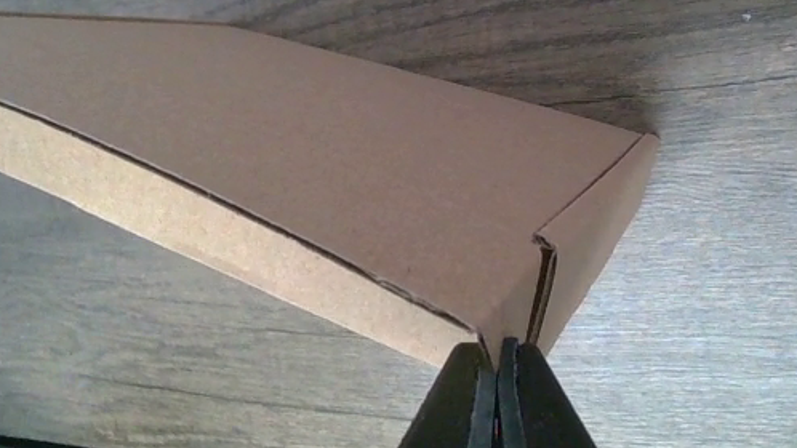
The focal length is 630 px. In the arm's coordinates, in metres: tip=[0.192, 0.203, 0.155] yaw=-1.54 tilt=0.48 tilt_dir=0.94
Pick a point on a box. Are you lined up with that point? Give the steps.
Box: at (429, 213)
Spot straight below the gripper: (545, 321)
Offset right in the image ≈ -0.022 m
Offset up in the image ≈ 0.019 m
Image right, in the arm's axes = (cos(yaw), sin(yaw)) = (cos(-1.54), sin(-1.54)) = (0.031, -1.000)
Image up, in the arm's axes = (-sin(yaw), cos(yaw)) = (1.000, 0.031)
Move = offset right × image right + offset up × image up = -0.022 × (0.031, -1.000) + 0.019 × (1.000, 0.031) = (0.018, 0.023) m
New position = tip + move = (0.192, 0.203) + (0.018, 0.023) = (0.210, 0.226) m
Distance to move = √(0.018² + 0.023²) = 0.029 m
Lined up (within 0.02 m)? 0.029 ≥ 0.02, so no
